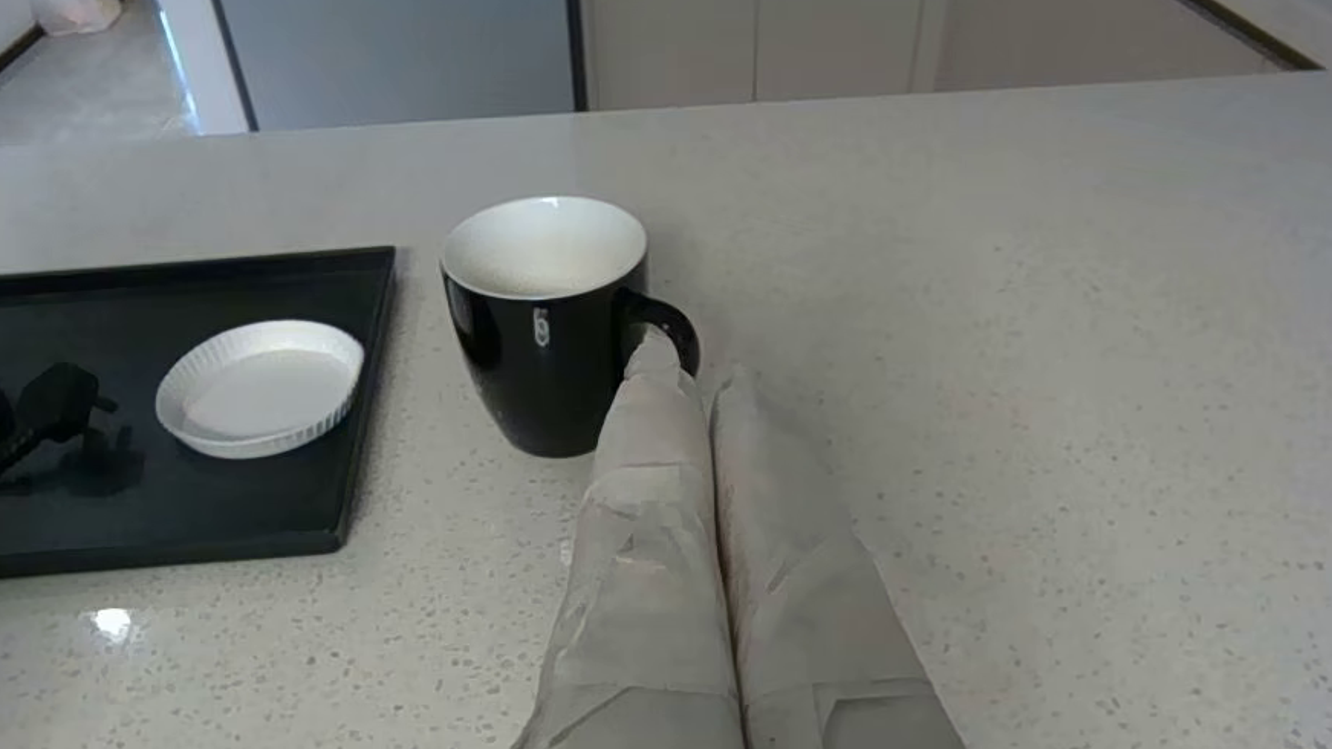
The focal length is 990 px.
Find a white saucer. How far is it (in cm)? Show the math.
Location: (253, 398)
Edge pixels: (158, 389), (354, 389)
Span in pixels = 354 - 158 = 196 px
Actual span ≈ 9.0 cm
Depth = focal length · actual span / span in pixels = 990 · 9.0 / 196 = 45.5 cm
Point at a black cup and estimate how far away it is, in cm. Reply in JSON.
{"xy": [572, 237], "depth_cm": 42.0}
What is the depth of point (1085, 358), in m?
0.457
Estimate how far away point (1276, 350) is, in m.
0.458
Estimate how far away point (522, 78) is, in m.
1.629
